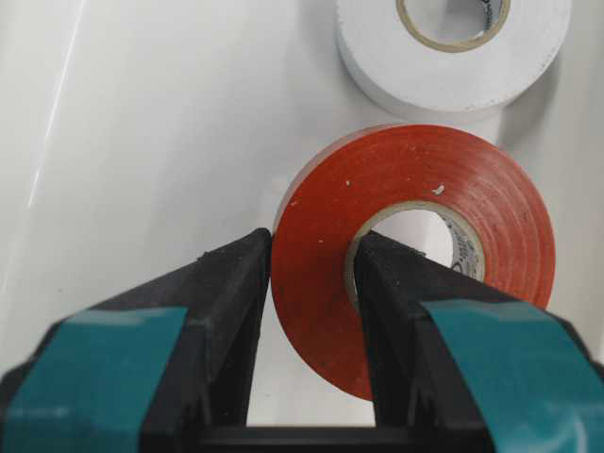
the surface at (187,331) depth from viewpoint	7.9 cm
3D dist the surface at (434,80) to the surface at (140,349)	14.9 cm
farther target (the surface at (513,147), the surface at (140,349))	the surface at (513,147)
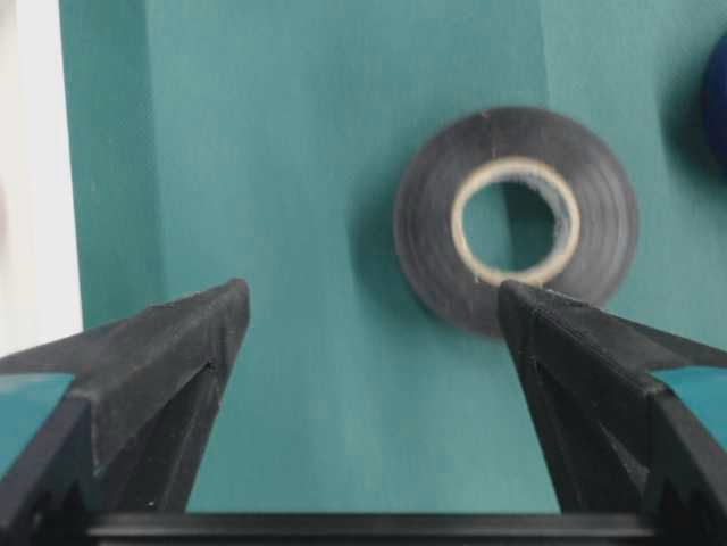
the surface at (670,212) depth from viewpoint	22.2 cm
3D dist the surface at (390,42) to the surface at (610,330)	13.7 cm
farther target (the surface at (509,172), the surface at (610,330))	the surface at (509,172)
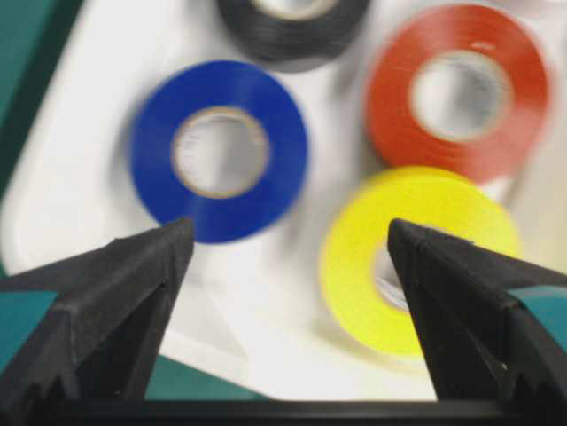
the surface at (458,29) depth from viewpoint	21.9 cm
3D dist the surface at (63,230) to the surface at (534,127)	18.7 cm
